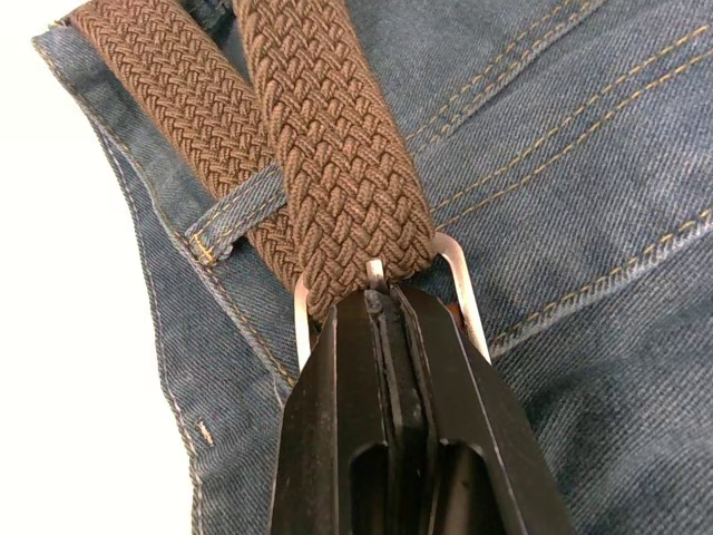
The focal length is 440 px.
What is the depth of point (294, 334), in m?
0.10
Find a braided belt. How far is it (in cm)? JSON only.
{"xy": [315, 116], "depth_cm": 9.6}
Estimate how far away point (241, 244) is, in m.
0.12
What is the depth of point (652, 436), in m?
0.08
